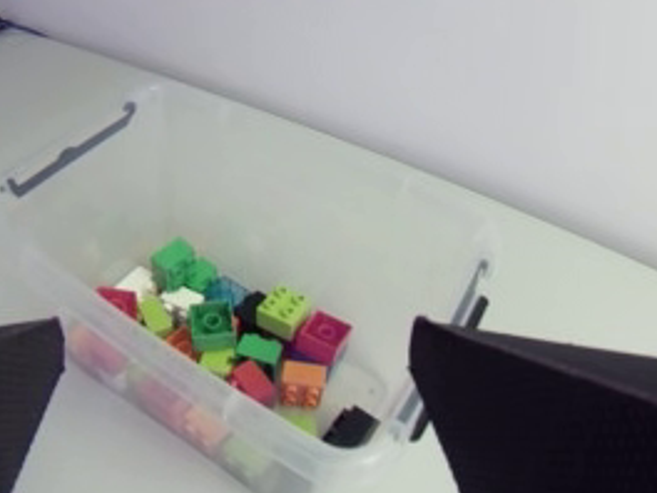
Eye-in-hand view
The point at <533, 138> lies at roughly 23 inches from the camera.
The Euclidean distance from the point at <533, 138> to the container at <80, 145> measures 18 inches.
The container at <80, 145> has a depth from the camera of 14 inches.
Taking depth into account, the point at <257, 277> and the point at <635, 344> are 15 inches apart.
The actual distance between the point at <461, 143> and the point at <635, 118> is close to 8 inches.
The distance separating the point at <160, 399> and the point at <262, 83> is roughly 19 inches.
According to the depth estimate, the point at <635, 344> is 20 inches from the camera.
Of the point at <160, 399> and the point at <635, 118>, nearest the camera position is the point at <160, 399>.
